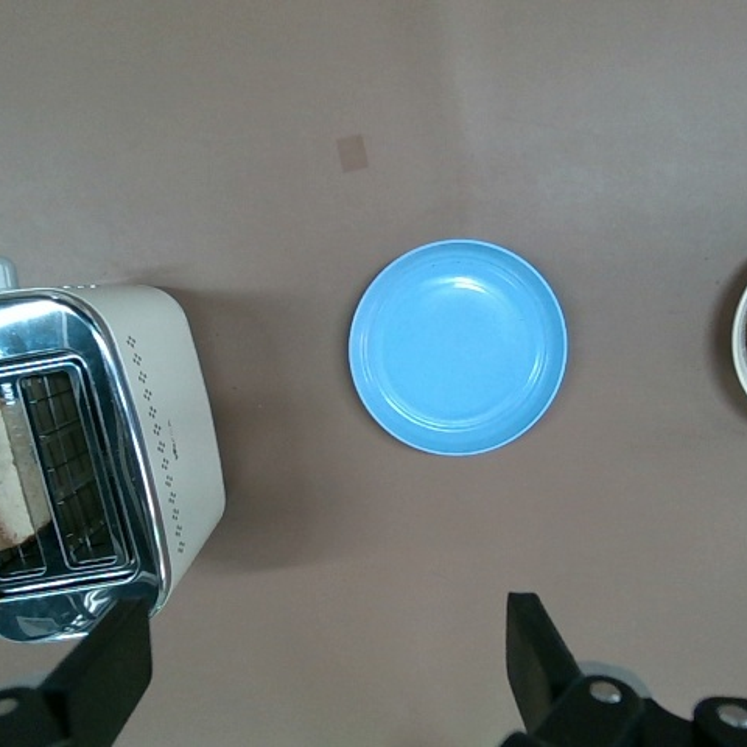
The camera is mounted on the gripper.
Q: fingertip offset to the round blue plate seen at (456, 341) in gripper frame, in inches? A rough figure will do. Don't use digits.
Four inches to the right, two inches up, sixteen inches forward.
